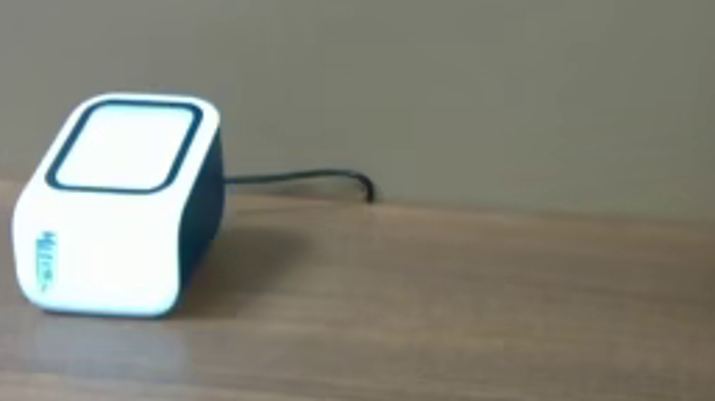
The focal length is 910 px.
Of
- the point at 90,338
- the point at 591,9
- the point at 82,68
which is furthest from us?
the point at 82,68

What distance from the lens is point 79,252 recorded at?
496 mm

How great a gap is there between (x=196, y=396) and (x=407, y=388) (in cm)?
9.9

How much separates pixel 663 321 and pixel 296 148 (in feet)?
0.931

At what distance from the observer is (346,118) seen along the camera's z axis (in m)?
0.627

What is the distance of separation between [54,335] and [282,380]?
130 millimetres

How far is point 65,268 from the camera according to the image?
501 mm

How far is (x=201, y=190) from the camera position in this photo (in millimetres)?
528

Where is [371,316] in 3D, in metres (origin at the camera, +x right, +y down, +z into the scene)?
(0.009, 0.064, 0.498)

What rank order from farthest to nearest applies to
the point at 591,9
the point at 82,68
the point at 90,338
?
the point at 82,68, the point at 591,9, the point at 90,338

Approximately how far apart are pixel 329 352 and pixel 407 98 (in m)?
0.211

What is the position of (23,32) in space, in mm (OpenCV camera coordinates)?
(-219, -112, 651)

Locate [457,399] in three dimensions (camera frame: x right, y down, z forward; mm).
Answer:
(48, 95, 423)

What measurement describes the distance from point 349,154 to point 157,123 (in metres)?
0.142

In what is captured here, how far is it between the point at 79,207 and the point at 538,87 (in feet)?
0.947

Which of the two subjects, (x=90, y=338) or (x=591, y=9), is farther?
(x=591, y=9)

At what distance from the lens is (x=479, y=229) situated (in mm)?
597

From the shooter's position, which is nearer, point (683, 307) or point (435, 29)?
point (683, 307)

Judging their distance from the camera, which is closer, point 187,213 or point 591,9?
point 187,213

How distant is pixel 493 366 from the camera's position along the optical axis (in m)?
0.449

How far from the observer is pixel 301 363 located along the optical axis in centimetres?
46.0

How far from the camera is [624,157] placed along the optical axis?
59.5 cm

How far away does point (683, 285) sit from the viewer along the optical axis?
0.519 meters
